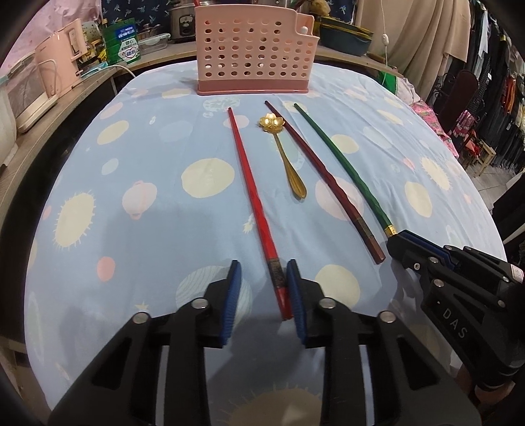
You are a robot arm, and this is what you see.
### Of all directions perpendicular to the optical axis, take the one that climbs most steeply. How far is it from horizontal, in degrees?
Approximately 33°

